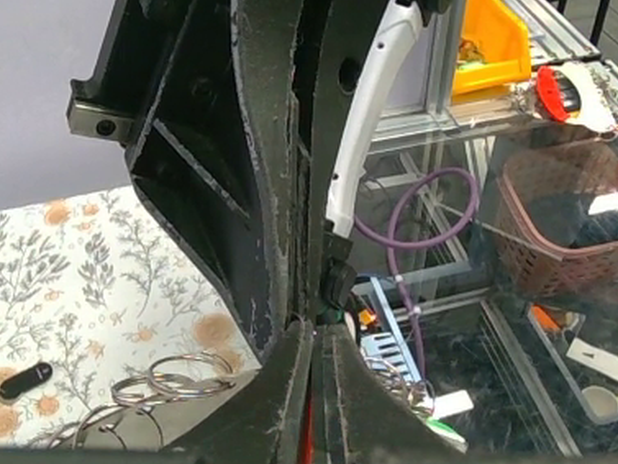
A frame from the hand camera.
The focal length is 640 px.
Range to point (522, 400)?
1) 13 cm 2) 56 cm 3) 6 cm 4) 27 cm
2

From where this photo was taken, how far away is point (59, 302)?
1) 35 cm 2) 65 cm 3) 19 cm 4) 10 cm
2

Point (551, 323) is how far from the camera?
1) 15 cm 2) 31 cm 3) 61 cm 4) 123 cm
3

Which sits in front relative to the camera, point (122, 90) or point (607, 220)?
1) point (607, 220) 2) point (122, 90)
2

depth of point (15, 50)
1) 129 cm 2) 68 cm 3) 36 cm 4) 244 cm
2

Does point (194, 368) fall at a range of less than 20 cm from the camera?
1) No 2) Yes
1

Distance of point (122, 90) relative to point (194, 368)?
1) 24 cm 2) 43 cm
2

